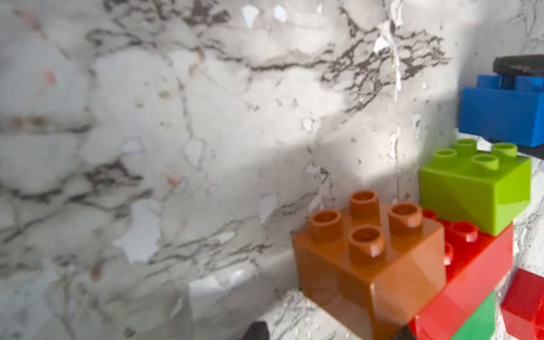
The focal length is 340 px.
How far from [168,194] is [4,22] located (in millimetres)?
42

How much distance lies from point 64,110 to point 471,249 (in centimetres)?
11.6

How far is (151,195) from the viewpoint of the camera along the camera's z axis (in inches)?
3.24

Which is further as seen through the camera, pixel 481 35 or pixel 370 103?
pixel 481 35

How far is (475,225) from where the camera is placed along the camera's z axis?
11.1 centimetres

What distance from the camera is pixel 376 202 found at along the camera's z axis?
0.100 meters

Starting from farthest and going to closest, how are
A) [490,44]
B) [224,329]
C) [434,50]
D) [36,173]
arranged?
[490,44] → [434,50] → [224,329] → [36,173]

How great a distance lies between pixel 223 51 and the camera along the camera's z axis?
0.084 m

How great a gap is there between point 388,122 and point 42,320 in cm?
10.7

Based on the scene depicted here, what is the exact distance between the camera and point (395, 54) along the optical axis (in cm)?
11.5

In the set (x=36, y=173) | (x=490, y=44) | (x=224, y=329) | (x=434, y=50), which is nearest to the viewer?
(x=36, y=173)

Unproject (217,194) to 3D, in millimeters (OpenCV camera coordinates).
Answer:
(-13, 5, 90)

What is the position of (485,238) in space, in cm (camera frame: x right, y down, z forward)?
(7.4, 2.2, 10.9)

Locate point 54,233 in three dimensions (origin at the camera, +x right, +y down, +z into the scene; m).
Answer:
(-0.042, 0.011, 0.075)

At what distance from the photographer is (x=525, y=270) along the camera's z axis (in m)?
0.221

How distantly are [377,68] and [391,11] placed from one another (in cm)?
2.0

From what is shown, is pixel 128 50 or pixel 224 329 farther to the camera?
pixel 224 329

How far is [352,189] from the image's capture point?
0.115m

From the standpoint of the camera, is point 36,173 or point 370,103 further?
point 370,103

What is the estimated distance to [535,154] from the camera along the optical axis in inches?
5.27

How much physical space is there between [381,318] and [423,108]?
83mm

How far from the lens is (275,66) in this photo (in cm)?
9.2
